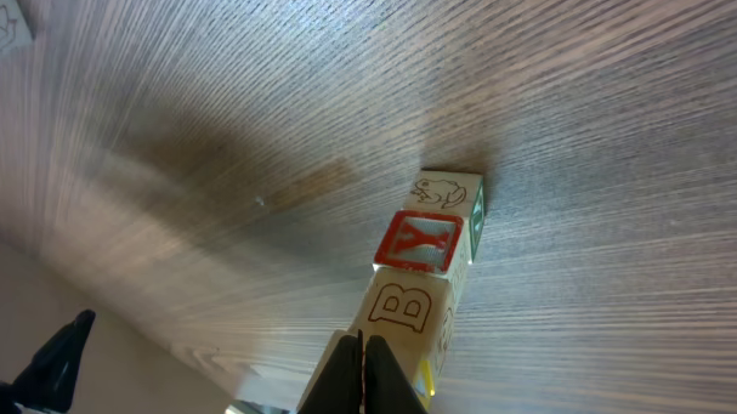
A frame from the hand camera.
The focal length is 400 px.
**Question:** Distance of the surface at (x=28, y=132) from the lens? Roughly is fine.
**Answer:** Around 34 cm

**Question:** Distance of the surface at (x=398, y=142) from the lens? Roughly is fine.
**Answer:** Around 18 cm

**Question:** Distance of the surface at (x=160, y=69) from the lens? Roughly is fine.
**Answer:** Around 21 cm

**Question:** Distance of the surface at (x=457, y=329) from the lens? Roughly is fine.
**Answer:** Around 28 cm

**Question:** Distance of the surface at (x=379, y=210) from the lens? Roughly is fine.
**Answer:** Around 22 cm

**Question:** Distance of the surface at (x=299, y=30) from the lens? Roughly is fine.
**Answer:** Around 16 cm

